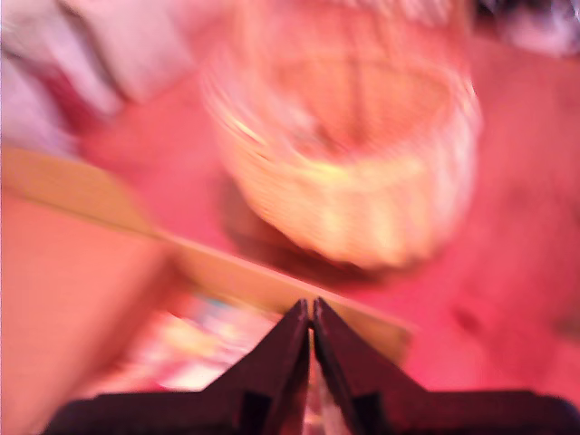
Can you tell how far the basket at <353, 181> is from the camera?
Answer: 27.4cm
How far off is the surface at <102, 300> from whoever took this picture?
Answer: 30.1cm
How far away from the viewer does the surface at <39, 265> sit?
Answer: 33.6cm
